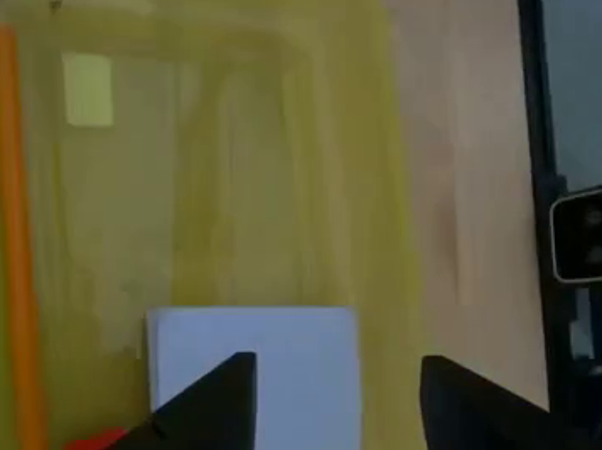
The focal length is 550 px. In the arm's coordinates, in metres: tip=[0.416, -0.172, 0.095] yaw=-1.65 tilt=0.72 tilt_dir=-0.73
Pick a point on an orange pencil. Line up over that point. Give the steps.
Orange pencil: pixel (31, 418)
Spot straight below the gripper: (200, 394)
Error right in the picture ≈ -0.054 m
Error up in the picture ≈ -0.008 m
Picture right, in the arm's axes = (cos(yaw), sin(yaw)) = (cos(-1.65), sin(-1.65)) = (-0.079, -0.997)
Picture up, in the arm's axes = (-sin(yaw), cos(yaw)) = (0.997, -0.079)
Move = error right × picture right + error up × picture up = -0.054 × (-0.079, -0.997) + (-0.008) × (0.997, -0.079) = (-0.004, 0.054) m
Target = tip + move = (0.416, -0.172) + (-0.004, 0.054) = (0.412, -0.118) m
Length of the move = √((-0.004)² + 0.054²) = 0.054 m
Lined up to begin with (within 0.02 m)? 0.054 ≥ 0.02, so no
